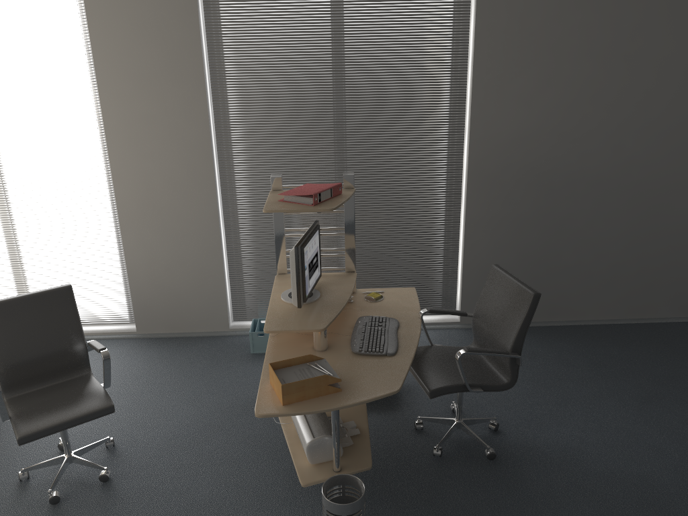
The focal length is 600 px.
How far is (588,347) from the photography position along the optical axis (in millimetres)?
4813

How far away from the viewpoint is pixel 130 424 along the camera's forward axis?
398cm

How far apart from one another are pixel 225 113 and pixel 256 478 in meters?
2.68

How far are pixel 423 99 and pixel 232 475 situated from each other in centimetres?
300

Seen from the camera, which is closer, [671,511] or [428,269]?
[671,511]

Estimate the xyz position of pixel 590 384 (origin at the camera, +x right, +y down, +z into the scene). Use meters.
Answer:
(1.79, 0.92, 4.31)

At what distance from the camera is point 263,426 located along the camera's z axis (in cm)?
392

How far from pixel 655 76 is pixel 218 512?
4.29m

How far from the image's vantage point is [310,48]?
4441mm

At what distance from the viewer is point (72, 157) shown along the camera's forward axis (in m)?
4.79

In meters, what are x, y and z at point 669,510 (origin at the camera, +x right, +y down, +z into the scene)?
(1.73, 1.34, 3.16)

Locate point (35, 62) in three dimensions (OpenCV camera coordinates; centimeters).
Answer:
(-229, -145, 442)

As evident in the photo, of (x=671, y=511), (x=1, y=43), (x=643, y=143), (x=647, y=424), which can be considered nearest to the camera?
(x=671, y=511)

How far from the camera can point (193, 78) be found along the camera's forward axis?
4429 millimetres

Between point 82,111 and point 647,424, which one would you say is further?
point 82,111

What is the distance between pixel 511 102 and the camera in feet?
14.9

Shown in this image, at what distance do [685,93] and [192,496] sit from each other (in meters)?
4.49

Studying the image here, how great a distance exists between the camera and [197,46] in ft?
14.3

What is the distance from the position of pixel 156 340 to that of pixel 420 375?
2.61 meters

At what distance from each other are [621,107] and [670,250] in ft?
4.32

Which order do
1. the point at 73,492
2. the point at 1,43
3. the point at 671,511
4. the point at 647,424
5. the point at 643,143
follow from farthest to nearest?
the point at 643,143, the point at 1,43, the point at 647,424, the point at 73,492, the point at 671,511

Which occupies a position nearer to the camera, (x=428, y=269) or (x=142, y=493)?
(x=142, y=493)

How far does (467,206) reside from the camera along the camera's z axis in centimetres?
483
